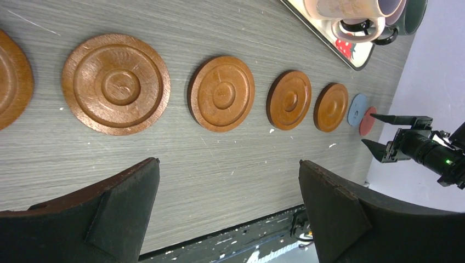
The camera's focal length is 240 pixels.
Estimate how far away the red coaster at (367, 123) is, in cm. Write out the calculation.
Physical size ≈ 8.9 cm
Edges: (361, 135), (375, 107)
Size in pixels = √((375 - 361)² + (135 - 107)²) = 31 px
Depth = focal length · physical size / size in pixels = 240 · 8.9 / 31 = 68.9 cm
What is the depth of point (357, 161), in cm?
70.3
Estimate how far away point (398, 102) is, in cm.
72.8
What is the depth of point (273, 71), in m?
0.39
